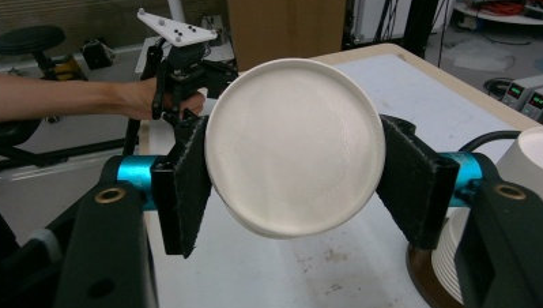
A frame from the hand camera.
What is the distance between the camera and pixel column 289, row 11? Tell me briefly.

190 centimeters or so.

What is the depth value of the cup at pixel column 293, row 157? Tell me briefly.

Roughly 10 centimeters.

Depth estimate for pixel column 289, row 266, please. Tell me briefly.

28 centimeters or so.

